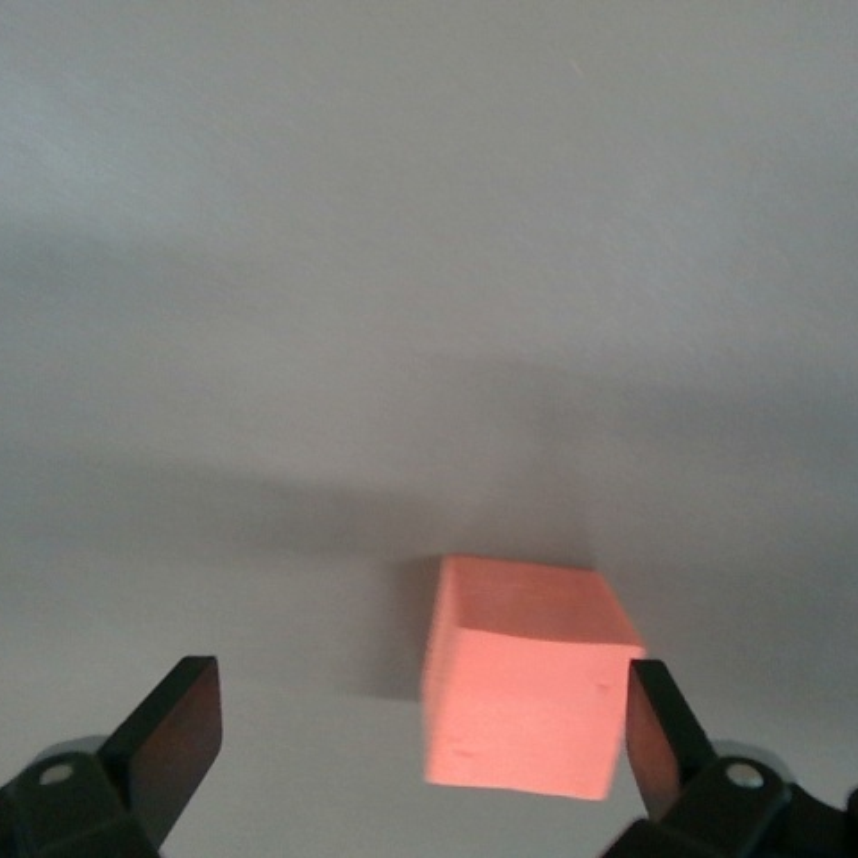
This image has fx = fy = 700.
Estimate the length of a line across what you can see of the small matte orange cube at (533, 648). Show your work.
True span ≈ 7.9 cm
Endpoints: (520, 791), (542, 565)
Apparent span = √((542 − 520)² + (791 − 565)²) = 227 px
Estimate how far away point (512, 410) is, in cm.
25.8
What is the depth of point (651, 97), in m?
0.237
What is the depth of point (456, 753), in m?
0.224
